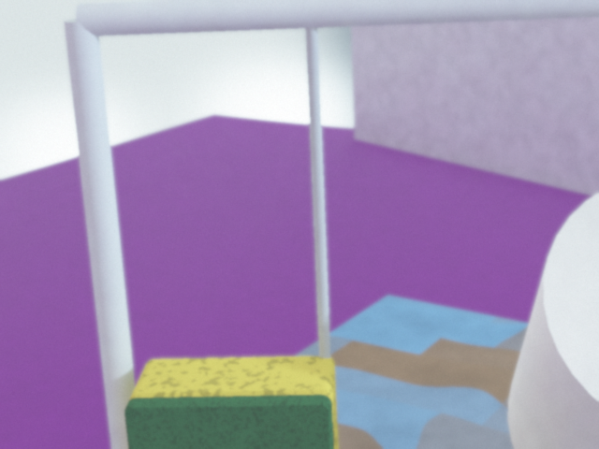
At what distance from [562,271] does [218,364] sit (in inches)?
4.53

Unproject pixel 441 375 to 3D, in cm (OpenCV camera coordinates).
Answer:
(11.6, 12.4, 86.0)

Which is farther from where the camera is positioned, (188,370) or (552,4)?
(188,370)

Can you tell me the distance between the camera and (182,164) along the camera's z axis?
530.8 centimetres

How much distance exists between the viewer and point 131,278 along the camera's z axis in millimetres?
3747

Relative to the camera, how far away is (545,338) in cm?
30.6

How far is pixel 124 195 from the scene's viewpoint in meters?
4.790

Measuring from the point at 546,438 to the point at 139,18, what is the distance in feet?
0.611

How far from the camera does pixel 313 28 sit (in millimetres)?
313

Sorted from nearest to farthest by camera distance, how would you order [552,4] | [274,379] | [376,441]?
1. [552,4]
2. [274,379]
3. [376,441]

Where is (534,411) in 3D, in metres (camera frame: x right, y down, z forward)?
(0.077, 0.061, 0.343)

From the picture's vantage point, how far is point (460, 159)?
5.051 meters

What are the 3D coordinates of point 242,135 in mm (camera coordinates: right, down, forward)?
(-318, -502, 5882)

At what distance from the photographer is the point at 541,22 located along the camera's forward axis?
4.479 meters

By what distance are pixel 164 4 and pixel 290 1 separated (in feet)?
0.124

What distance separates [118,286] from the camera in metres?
0.340

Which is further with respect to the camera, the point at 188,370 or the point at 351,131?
the point at 351,131

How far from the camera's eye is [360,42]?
5.452 meters

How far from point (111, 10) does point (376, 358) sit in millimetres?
623

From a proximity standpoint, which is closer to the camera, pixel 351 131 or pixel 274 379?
pixel 274 379

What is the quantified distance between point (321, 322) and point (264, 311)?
3.062 m

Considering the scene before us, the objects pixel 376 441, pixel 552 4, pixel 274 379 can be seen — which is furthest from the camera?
pixel 376 441

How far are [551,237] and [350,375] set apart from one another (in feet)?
10.618
